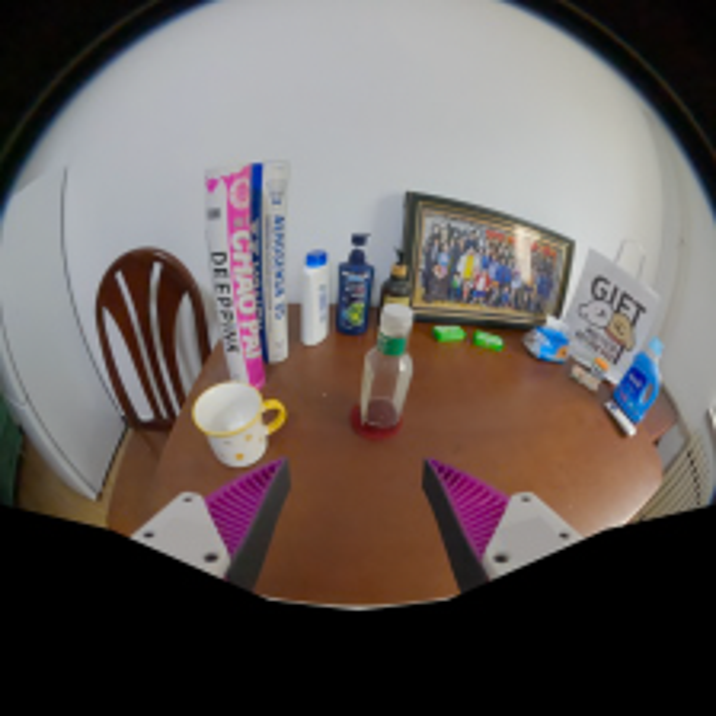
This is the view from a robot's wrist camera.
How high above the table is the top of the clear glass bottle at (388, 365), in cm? 20.6
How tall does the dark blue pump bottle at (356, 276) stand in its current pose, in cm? 17.4
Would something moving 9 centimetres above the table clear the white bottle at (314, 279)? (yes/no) No
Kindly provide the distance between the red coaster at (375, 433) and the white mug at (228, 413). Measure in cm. 23.4
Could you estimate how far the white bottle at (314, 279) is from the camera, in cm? 53.5
